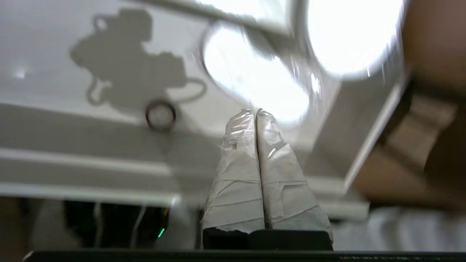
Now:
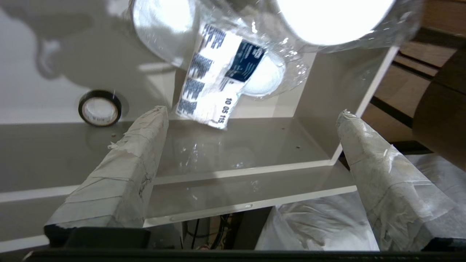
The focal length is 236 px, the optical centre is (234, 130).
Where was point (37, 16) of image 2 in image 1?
[140, 43]
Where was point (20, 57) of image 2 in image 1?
[120, 69]
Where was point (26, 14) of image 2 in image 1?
[134, 42]
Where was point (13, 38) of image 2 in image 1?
[120, 56]
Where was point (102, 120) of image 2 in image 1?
[160, 124]
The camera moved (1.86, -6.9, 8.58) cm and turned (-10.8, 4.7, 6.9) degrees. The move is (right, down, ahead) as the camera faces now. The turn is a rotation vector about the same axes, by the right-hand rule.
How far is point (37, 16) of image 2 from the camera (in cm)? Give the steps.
Same point in image 1: (140, 43)
Lens distortion: small
Corrected for the turn = (140, 43) rotated by (10.8, -4.7, -6.9) degrees = (93, -2)
Shift in x = 93 − 37 = 56 px
Pixels from centre = 93 − 234 = -141 px
Depth = (focal length × move right − pixels from centre × move ahead) / shift = (236 × 1.86 − (-141) × 8.58) / 56 = (438.96 − (-1209.78)) / 56 = 1648.74 / 56 = 29.4 cm
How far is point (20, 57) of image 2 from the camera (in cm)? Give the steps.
Same point in image 1: (120, 69)
Lens distortion: small
Corrected for the turn = (120, 69) rotated by (10.8, -4.7, -6.9) degrees = (76, 32)
Shift in x = 76 − 20 = 56 px
Pixels from centre = 76 − 234 = -158 px
Depth = (focal length × move right − pixels from centre × move ahead) / shift = (236 × 1.86 − (-158) × 8.58) / 56 = (438.96 − (-1355.64)) / 56 = 1794.6 / 56 = 32.0 cm
